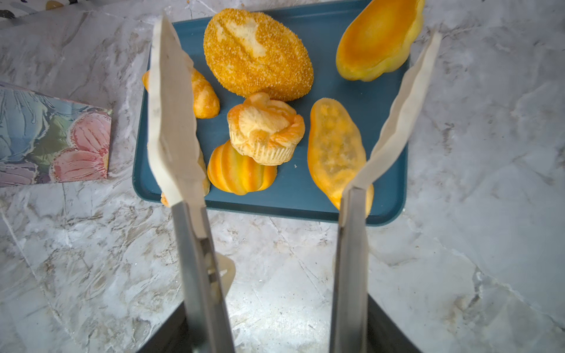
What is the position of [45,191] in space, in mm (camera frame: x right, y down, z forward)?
(-428, 29, 364)

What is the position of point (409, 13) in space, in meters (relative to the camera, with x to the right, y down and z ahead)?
(0.128, -0.147, 0.192)

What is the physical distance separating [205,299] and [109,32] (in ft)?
1.69

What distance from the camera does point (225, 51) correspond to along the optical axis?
9.15 inches

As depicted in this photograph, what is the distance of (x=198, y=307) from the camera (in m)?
0.06

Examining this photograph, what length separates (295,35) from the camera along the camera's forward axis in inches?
9.55

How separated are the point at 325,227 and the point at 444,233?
13.0 cm

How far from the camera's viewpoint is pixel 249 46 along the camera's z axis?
0.23 metres

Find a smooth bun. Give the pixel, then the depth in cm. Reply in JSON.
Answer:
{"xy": [379, 40], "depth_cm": 20.7}

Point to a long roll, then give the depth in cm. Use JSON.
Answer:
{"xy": [335, 146], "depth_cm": 21.1}

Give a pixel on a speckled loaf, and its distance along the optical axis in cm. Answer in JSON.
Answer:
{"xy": [258, 55], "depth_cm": 22.9}

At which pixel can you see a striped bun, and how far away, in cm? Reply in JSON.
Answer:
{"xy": [241, 171], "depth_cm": 23.1}

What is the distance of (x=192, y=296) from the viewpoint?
6.3cm

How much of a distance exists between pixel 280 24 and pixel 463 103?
235 millimetres

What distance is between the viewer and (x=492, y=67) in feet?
0.75

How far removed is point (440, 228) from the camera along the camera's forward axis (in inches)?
8.78

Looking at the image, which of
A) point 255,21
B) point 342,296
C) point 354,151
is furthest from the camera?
point 255,21

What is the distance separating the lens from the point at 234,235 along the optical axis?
10.85 inches

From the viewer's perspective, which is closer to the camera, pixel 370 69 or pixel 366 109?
pixel 370 69

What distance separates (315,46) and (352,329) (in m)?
0.30

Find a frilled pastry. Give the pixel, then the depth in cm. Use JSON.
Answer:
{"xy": [265, 128], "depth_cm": 19.6}
